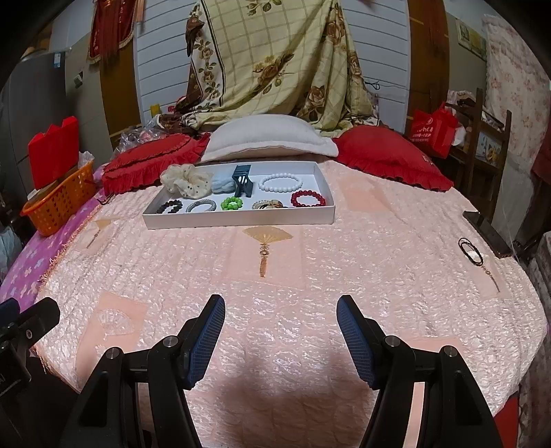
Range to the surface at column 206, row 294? I'd say 0.238 m.
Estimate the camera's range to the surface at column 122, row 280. That's 0.250 m.
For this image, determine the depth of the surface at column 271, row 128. Maybe 0.529 m.
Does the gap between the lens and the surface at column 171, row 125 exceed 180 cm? no
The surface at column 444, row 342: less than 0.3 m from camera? yes
